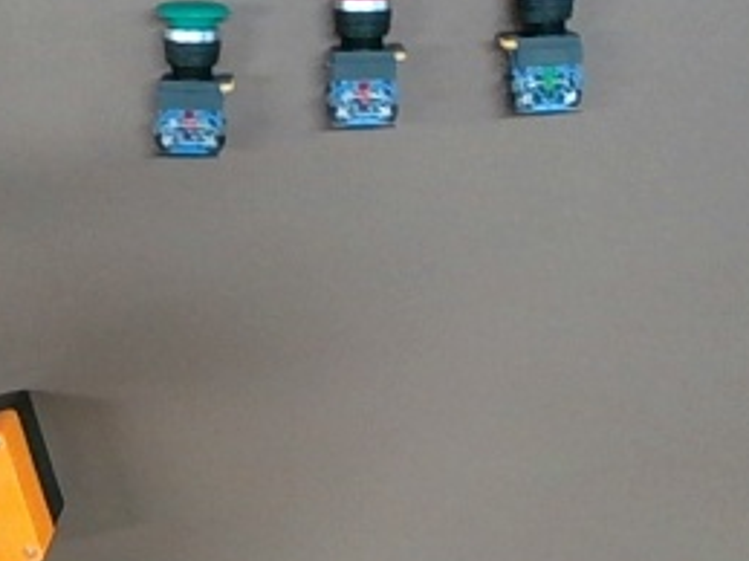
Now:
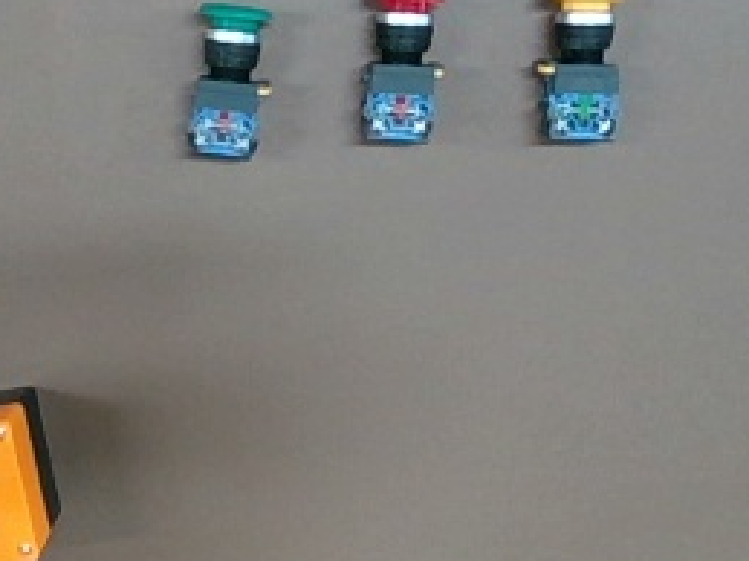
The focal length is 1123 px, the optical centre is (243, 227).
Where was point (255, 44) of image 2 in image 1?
[214, 41]
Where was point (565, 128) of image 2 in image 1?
[531, 101]
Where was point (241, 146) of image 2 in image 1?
[208, 143]
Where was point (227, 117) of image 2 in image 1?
[191, 116]
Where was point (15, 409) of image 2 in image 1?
[9, 417]
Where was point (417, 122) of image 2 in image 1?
[382, 107]
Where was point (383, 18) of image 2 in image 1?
[340, 5]
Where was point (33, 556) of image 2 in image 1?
[38, 557]
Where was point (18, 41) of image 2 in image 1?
out of view
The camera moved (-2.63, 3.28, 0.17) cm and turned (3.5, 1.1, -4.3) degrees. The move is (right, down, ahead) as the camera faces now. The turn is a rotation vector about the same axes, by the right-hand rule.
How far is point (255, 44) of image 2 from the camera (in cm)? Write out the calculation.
Match in image 1: (214, 41)
Lens distortion: small
Corrected for the turn = (214, 41) rotated by (-3.5, -1.1, 4.3) degrees = (204, 108)
Parallax in y = 108 - 44 = 64 px
Pixels from centre = 108 - 227 = -119 px
Depth = (focal length × move down - pixels from centre × move ahead) / parallax = (1123 × 3.28 - (-119) × 0.17) / 64 = (3683.44 - (-20.23)) / 64 = 3703.67 / 64 = 57.9 cm
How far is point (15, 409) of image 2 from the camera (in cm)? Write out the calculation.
Match in image 1: (9, 417)
Lens distortion: small
Corrected for the turn = (9, 417) rotated by (-3.5, -1.1, 4.3) degrees = (-33, 470)
Parallax in y = 470 - 409 = 61 px
Pixels from centre = 470 - 227 = 243 px
Depth = (focal length × move down - pixels from centre × move ahead) / parallax = (1123 × 3.28 - 243 × 0.17) / 61 = (3683.44 - 41.31) / 61 = 3642.13 / 61 = 59.7 cm
